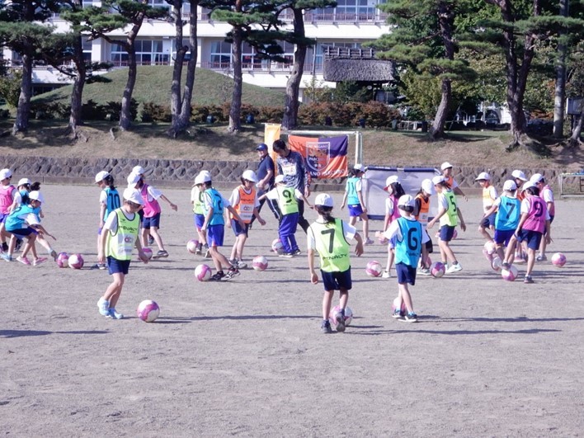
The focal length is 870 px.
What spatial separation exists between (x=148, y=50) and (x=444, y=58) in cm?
4049

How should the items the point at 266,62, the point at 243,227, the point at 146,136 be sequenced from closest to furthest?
1. the point at 243,227
2. the point at 146,136
3. the point at 266,62

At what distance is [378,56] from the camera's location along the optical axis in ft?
120

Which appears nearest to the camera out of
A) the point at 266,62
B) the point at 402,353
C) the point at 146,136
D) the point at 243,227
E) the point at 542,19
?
the point at 402,353

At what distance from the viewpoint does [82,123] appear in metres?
44.5

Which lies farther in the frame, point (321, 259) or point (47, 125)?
point (47, 125)

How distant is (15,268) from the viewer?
14.6 m

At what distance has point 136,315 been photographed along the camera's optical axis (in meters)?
10.8

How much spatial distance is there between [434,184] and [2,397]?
9.44 meters

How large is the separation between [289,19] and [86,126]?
27656 millimetres

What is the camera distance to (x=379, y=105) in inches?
1993

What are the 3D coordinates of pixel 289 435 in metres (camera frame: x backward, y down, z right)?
(-6.38, 1.58, -0.02)

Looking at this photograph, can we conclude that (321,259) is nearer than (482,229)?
Yes

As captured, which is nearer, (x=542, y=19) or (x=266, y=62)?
(x=542, y=19)

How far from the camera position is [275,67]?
72875mm

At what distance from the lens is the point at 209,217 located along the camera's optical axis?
13.5m

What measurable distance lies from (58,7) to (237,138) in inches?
408

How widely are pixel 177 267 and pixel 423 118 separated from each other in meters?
42.0

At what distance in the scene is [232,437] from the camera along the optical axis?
6.32 metres

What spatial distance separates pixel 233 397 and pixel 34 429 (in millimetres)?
1660

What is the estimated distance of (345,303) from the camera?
1003 cm

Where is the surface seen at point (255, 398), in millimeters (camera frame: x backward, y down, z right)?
(-7312, 1504, -307)

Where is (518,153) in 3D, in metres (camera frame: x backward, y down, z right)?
(-39.38, -2.97, 10.20)
